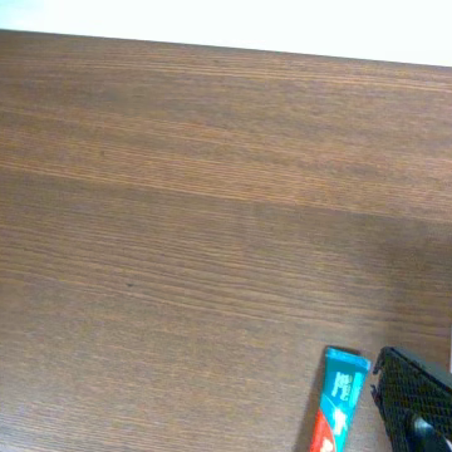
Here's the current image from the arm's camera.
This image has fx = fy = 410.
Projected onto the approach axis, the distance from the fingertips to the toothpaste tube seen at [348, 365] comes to 18.4 centimetres.
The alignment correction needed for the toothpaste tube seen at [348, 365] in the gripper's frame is 13.7 centimetres to the right and 18.2 centimetres down.
